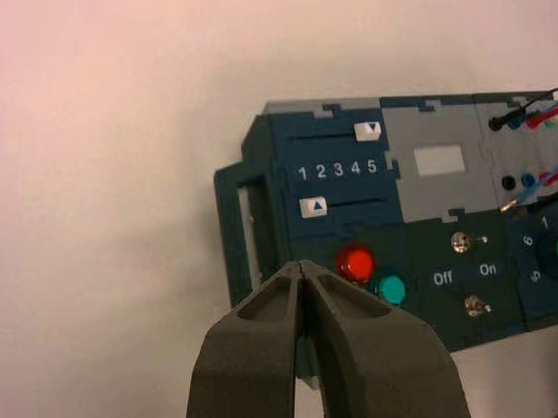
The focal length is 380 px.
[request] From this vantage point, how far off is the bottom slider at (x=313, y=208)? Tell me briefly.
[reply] Roughly 28.5 centimetres.
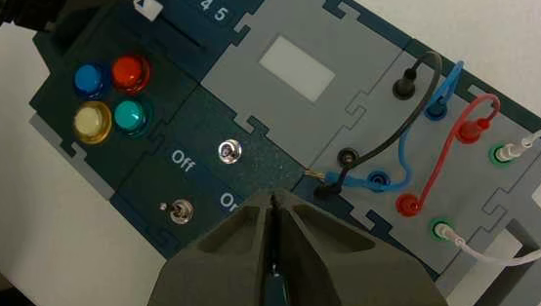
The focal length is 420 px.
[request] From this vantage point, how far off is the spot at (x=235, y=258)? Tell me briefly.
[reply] Roughly 8.6 centimetres.
